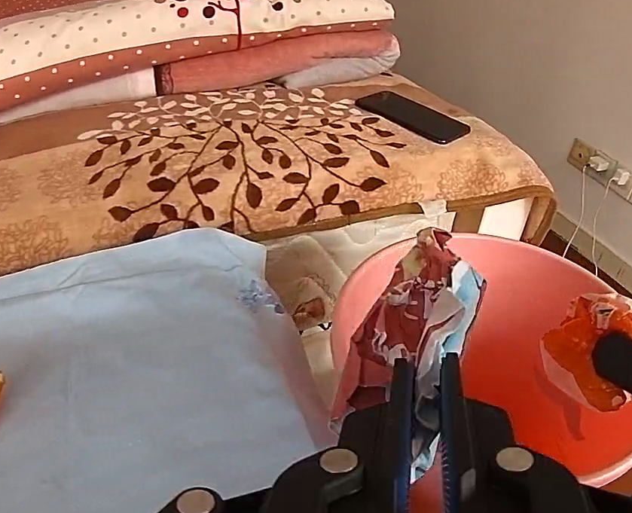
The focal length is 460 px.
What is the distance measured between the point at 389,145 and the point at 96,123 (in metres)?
0.36

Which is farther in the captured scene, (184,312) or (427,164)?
(427,164)

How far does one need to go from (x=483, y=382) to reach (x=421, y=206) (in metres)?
0.20

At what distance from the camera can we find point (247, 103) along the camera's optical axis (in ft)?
1.93

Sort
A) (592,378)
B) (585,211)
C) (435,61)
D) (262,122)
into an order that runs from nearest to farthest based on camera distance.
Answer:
(592,378) → (262,122) → (585,211) → (435,61)

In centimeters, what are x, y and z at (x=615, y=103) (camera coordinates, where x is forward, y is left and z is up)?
(108.5, -84.3, 45.4)

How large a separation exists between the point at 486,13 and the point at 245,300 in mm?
1613

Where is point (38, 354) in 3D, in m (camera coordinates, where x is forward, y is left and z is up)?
(0.266, 0.190, -0.063)

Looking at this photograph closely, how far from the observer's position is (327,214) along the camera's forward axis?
45.9 cm

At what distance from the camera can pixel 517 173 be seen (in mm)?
540

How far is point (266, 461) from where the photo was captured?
226 millimetres

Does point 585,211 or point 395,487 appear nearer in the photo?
point 395,487

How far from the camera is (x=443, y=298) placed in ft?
0.43

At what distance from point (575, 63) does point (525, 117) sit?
279 millimetres

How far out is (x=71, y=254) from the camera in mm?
368

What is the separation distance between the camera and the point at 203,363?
27.7 cm

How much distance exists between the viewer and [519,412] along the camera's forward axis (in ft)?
1.28

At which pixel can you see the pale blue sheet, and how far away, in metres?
(107,358), 0.273 metres
